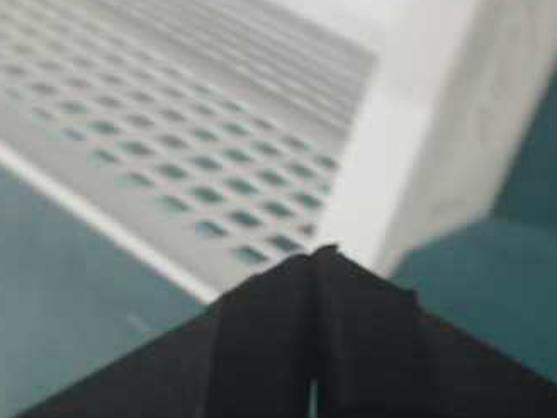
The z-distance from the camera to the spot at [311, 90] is 15.7 in.
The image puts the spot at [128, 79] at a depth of 15.4 in.
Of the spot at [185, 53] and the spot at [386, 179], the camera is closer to the spot at [386, 179].
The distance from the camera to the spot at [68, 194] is 11.8 in.
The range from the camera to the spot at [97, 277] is 18.0 in.
